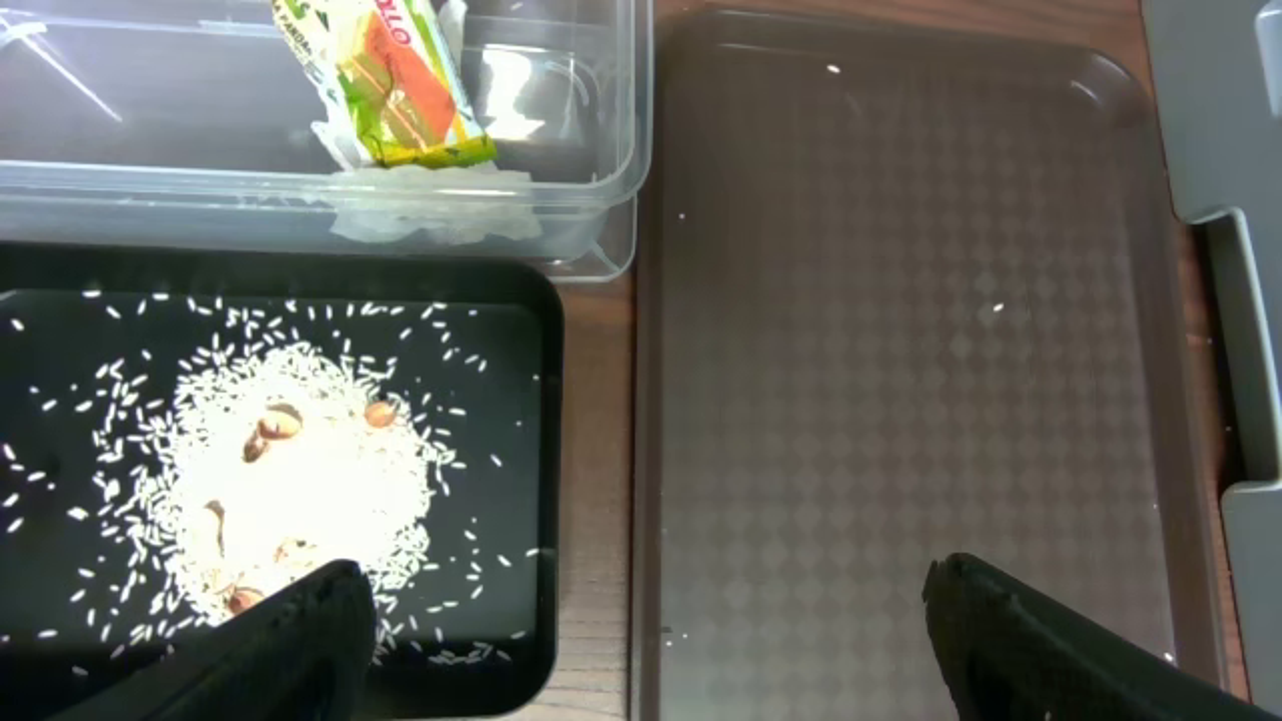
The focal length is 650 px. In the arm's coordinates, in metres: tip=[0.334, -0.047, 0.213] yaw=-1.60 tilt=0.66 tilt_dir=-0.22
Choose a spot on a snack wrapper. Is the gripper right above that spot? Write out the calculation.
Snack wrapper: at (367, 43)
Going straight down, the gripper lands at: (574, 518)
Error right in the picture ≈ -0.088 m
Error up in the picture ≈ 0.182 m
Picture right, in the arm's axes = (cos(yaw), sin(yaw)) = (cos(-1.60), sin(-1.60)) = (-0.029, -1.000)
Picture up, in the arm's axes = (-sin(yaw), cos(yaw)) = (1.000, -0.029)
Move = error right · picture right + error up · picture up = -0.088 · (-0.029, -1.000) + 0.182 · (1.000, -0.029) = (0.185, 0.083) m
New position = tip + move = (0.334, -0.047) + (0.185, 0.083) = (0.519, 0.036) m
Distance to move = √(0.185² + 0.083²) = 0.203 m
Lined up (within 0.02 m)? 0.203 ≥ 0.02, so no
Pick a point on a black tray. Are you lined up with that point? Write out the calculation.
Black tray: at (73, 339)
Going straight down, the gripper lands at: (574, 518)
Error right in the picture ≈ -0.228 m
Error up in the picture ≈ 0.078 m
Picture right, in the arm's axes = (cos(yaw), sin(yaw)) = (cos(-1.60), sin(-1.60)) = (-0.029, -1.000)
Picture up, in the arm's axes = (-sin(yaw), cos(yaw)) = (1.000, -0.029)
Move = error right · picture right + error up · picture up = -0.228 · (-0.029, -1.000) + 0.078 · (1.000, -0.029) = (0.085, 0.226) m
New position = tip + move = (0.334, -0.047) + (0.085, 0.226) = (0.419, 0.179) m
Distance to move = √(0.085² + 0.226²) = 0.241 m
Lined up (within 0.02 m)? 0.241 ≥ 0.02, so no
